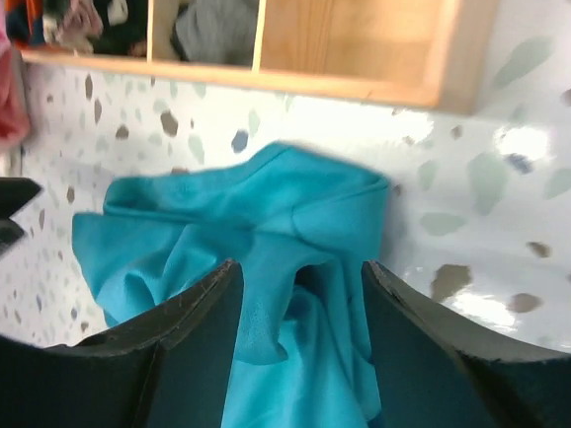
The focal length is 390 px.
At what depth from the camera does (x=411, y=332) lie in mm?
84

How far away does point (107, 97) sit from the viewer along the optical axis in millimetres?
330

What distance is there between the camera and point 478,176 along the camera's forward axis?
0.549 feet

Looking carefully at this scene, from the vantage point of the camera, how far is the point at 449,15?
118 millimetres

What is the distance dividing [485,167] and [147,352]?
0.155 metres

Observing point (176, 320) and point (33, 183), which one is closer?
point (176, 320)

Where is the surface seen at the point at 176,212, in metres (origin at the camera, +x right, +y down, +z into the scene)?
(-0.077, -0.001, 0.278)

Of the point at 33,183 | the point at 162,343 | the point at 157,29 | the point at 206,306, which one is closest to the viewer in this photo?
the point at 162,343

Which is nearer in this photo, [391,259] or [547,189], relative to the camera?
[547,189]

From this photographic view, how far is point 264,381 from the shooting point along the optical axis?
0.208 metres

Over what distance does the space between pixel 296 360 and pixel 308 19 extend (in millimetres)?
159

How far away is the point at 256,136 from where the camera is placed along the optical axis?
240 millimetres

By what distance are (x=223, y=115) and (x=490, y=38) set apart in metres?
0.158

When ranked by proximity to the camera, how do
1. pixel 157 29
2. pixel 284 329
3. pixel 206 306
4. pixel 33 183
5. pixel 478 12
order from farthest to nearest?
pixel 33 183 → pixel 157 29 → pixel 284 329 → pixel 478 12 → pixel 206 306

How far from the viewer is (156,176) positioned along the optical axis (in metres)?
0.304

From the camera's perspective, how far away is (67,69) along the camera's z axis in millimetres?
361

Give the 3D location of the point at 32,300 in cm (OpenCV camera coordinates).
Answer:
(-32.0, 11.0, 50.0)

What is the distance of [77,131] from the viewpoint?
1.205ft

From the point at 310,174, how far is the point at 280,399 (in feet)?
0.392

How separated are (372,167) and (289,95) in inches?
2.55

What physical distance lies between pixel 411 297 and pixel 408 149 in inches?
4.00

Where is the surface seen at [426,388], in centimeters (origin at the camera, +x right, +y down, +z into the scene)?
(2.8, 3.4, 7.4)
